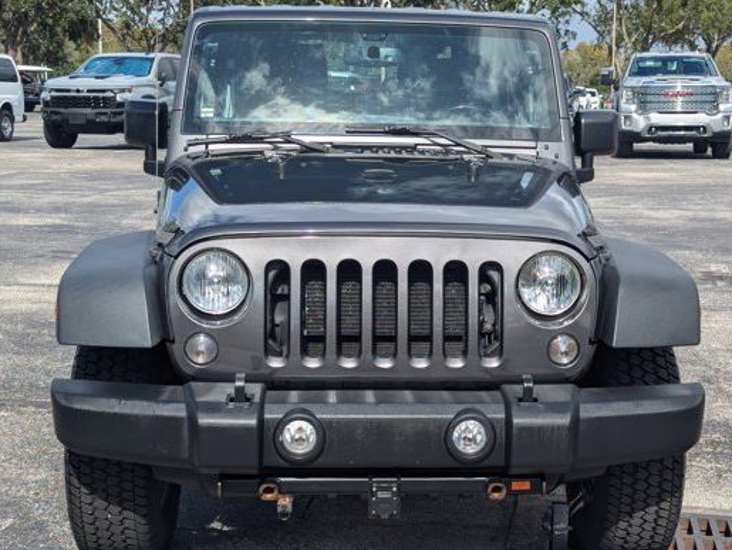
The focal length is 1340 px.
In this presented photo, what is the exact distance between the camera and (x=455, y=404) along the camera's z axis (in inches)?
139

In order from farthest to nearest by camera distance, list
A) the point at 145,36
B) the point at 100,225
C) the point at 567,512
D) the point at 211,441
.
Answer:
the point at 145,36
the point at 100,225
the point at 567,512
the point at 211,441

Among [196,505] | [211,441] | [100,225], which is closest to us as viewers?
[211,441]

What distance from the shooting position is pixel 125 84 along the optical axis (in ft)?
80.8

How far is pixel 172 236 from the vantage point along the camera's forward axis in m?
3.95

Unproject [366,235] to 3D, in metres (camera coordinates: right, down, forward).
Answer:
(0.00, -0.11, 3.69)

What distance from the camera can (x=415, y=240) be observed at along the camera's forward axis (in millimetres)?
3698

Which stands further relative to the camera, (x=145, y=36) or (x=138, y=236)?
(x=145, y=36)

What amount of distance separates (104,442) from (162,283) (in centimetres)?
48

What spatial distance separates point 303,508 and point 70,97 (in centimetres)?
2074

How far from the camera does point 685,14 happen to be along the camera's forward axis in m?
68.0

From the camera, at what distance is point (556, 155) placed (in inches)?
201

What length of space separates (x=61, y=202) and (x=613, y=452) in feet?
39.0

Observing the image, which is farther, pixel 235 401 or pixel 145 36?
pixel 145 36

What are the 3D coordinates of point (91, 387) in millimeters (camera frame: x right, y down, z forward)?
(-750, 307, 3684)

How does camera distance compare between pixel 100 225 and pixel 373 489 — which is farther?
pixel 100 225

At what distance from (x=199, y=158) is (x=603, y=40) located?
68.3 m

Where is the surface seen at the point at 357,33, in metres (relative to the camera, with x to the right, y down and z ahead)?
(-0.03, -0.96, 5.32)

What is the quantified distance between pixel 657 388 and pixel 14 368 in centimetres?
406

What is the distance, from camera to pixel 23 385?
6.49 m

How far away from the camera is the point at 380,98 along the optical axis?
5.13 m

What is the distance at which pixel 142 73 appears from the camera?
25.4m

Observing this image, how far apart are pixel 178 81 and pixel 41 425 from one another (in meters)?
1.66
